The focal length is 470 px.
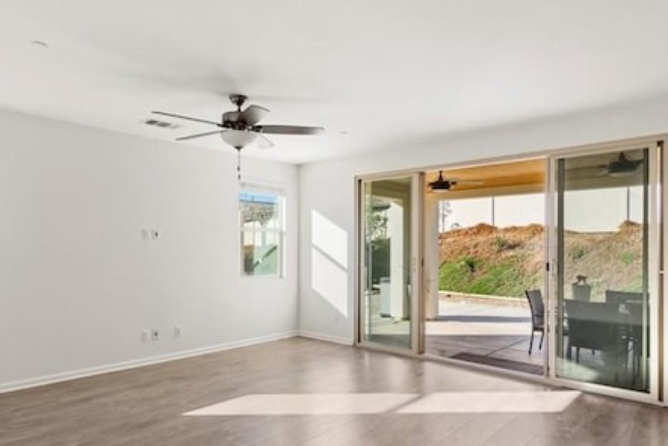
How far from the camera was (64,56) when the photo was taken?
329 centimetres

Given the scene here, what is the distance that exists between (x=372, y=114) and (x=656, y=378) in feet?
11.4

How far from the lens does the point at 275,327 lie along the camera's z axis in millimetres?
6921

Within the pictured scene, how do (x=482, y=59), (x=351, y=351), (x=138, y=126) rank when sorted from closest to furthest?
(x=482, y=59) → (x=138, y=126) → (x=351, y=351)

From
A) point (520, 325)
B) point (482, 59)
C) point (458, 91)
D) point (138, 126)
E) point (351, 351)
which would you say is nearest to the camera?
point (482, 59)

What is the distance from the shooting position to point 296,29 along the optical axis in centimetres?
291

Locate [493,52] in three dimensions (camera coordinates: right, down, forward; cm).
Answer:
(106, -113, 322)

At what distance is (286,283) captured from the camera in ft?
23.2

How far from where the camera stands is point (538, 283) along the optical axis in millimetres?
11920

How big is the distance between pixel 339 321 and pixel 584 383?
3.19 metres

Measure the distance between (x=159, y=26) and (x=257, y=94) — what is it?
1260 millimetres

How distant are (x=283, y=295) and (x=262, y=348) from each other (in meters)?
0.98

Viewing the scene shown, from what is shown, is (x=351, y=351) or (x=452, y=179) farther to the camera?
(x=452, y=179)

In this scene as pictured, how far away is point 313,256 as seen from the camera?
7.05 metres

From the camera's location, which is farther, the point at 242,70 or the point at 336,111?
the point at 336,111

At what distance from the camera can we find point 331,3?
8.59ft

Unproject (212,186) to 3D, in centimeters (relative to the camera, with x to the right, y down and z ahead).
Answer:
(-160, -47, 623)

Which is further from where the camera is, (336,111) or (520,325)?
(520,325)

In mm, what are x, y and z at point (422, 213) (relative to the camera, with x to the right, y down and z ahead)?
(1120, -106, 6049)

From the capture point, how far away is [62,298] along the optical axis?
4823mm

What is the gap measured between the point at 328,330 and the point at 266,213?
6.34 ft

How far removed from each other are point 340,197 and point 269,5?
4.23m

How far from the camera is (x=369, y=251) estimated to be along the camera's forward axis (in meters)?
6.51
